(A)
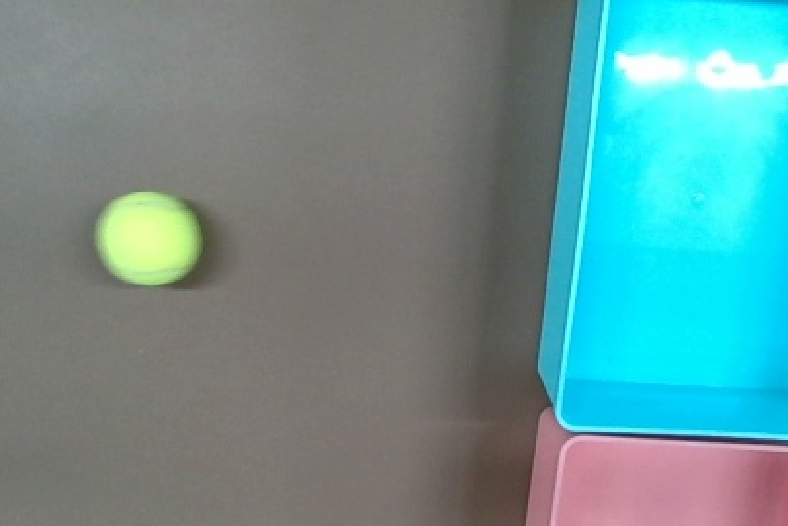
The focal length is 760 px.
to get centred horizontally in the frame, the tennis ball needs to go right.
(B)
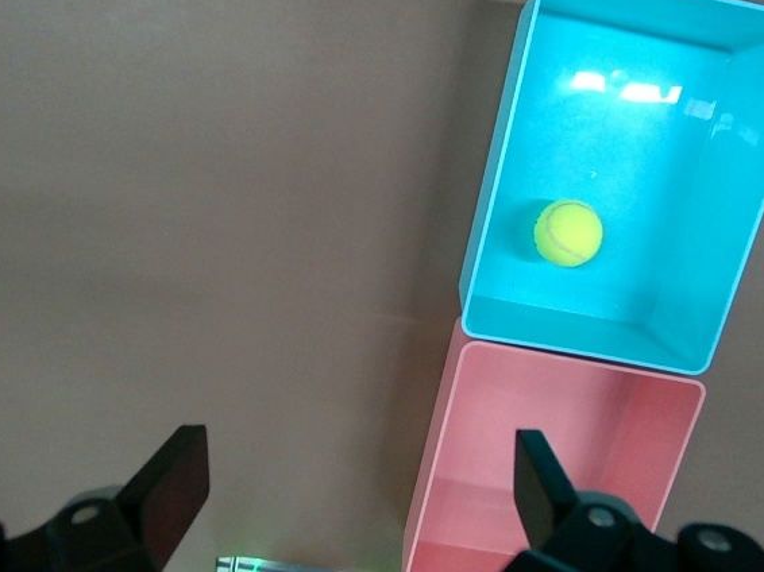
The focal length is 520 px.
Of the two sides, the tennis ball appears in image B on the right.
